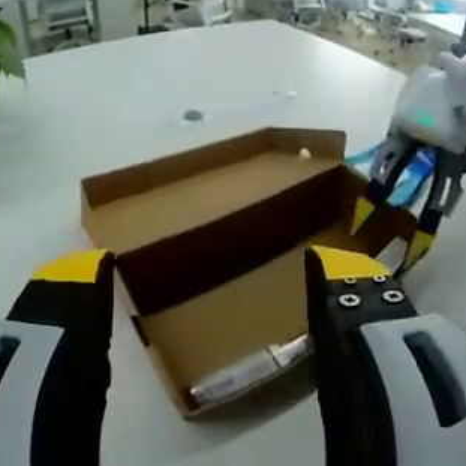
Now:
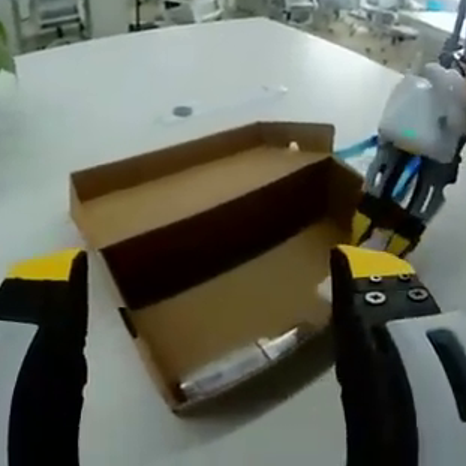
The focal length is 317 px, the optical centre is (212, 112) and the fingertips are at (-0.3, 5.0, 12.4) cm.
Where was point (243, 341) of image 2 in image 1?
[254, 347]
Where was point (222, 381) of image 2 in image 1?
[233, 387]
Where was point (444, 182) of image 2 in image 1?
[460, 171]
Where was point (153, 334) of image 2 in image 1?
[165, 342]
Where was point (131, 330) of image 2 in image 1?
[143, 338]
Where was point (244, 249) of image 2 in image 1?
[255, 256]
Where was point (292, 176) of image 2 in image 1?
[304, 184]
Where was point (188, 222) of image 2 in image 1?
[199, 230]
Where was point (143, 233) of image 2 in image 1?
[154, 241]
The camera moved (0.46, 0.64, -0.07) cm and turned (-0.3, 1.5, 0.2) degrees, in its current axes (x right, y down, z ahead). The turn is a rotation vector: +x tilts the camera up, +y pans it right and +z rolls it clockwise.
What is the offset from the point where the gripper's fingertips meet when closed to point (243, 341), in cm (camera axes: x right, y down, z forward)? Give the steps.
Match in image 1: (254, 347)
Lens distortion: too large to triangulate
Depth by eye: about 24.6 cm
Right of the camera: about 3.0 cm
Down from the camera: about 22.0 cm
From the fingertips = (right, down, depth) - fingertips = (3.0, 22.0, 24.6) - (-0.3, 5.0, 12.4) = (3.3, 17.0, 12.2) cm
Would the fingertips close on that exact spot? no
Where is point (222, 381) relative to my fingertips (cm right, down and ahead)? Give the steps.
Match in image 1: (233, 387)
Lens distortion: too large to triangulate
Depth by eye: about 19.0 cm
Right of the camera: about 0.8 cm
Down from the camera: about 22.0 cm
From the fingertips = (right, down, depth) - fingertips = (0.8, 22.0, 19.0) - (-0.3, 5.0, 12.4) = (1.1, 17.0, 6.6) cm
Would the fingertips close on that exact spot? no
